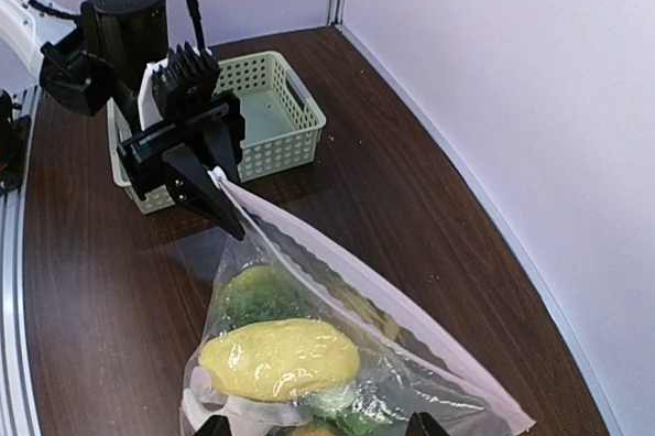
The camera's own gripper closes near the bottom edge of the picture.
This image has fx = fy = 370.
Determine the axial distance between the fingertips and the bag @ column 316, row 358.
13.0 centimetres
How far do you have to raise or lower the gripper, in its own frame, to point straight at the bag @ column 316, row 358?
down 9.0 centimetres
